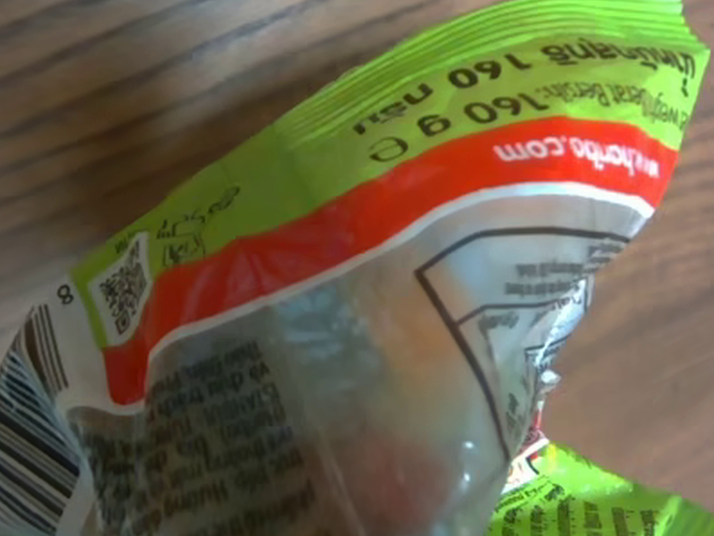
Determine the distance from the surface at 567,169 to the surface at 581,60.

Approximately 0.020 m.

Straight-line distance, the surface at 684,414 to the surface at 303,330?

Approximately 0.262 m.

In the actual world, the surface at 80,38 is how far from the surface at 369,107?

Approximately 0.084 m.

